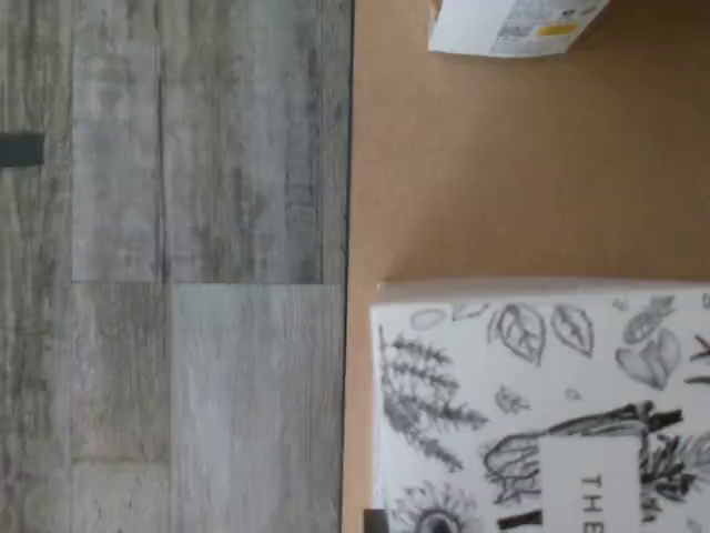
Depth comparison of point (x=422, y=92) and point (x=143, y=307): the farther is point (x=143, y=307).
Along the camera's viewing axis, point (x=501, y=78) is 0.285 m out.
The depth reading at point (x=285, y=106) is 0.362 m.
